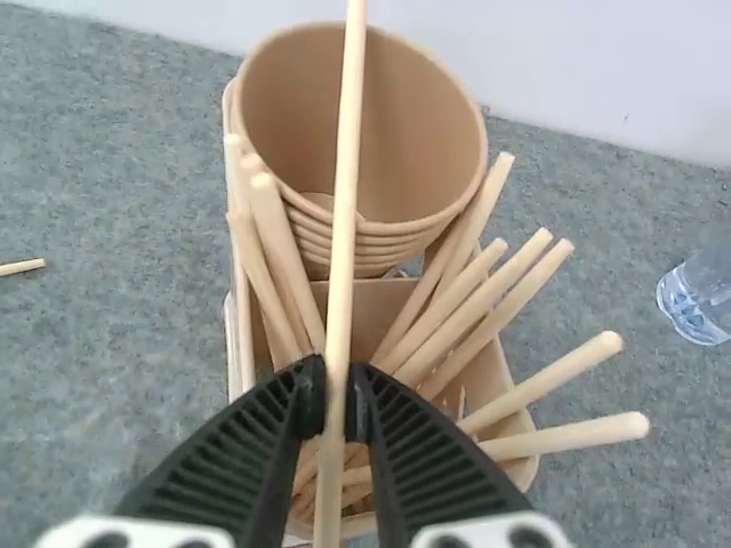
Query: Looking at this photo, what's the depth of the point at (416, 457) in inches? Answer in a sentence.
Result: The point at (416, 457) is at a depth of 3.7 in.
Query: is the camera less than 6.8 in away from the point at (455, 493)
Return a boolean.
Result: true
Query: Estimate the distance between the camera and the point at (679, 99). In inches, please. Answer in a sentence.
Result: The camera sees the point at (679, 99) at a depth of 17.6 in.
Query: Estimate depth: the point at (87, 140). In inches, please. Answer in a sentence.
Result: The scene depth at the point at (87, 140) is 12.5 in.
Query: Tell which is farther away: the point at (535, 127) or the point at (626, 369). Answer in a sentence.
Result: Between the point at (626, 369) and the point at (535, 127), the one that lies farther from the camera is the point at (535, 127).
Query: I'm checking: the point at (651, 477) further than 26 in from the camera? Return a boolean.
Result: false
